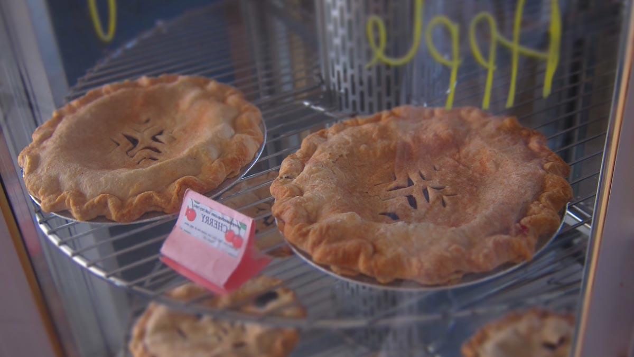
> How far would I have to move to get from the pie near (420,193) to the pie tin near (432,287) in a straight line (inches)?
Just about 4.3 in.
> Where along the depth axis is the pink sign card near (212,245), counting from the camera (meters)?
Its depth is about 0.770 m.
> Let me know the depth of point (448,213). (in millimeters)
Approximately 797 mm.
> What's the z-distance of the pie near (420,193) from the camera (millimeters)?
The depth is 823 mm.
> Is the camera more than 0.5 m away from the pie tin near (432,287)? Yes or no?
yes
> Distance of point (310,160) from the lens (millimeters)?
867 mm from the camera.
